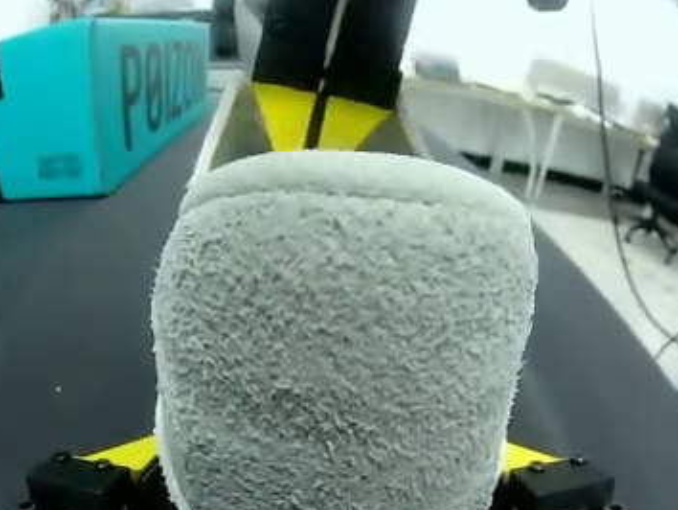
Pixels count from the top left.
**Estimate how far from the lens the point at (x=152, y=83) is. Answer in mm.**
378

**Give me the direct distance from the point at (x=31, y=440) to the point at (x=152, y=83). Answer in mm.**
380

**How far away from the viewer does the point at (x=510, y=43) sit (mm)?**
2757

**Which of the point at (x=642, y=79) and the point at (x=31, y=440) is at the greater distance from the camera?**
point at (x=642, y=79)

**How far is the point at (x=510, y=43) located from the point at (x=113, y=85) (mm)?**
3331

